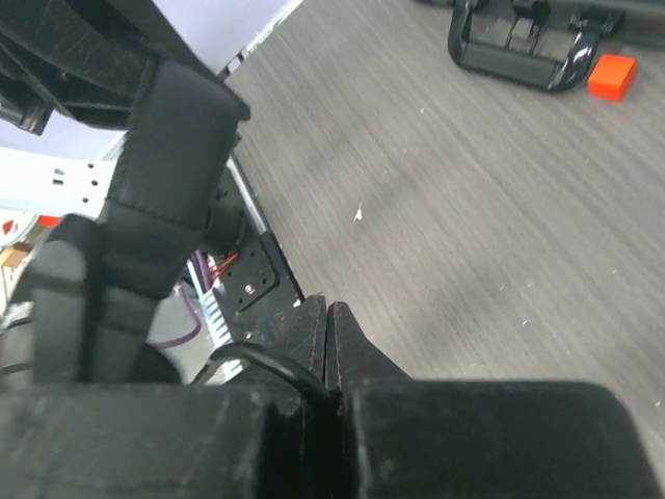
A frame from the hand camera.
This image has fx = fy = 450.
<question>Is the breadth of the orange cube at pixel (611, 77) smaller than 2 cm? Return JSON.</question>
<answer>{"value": false}</answer>
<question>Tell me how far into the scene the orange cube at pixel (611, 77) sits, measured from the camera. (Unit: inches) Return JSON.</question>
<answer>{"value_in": 14.2}</answer>
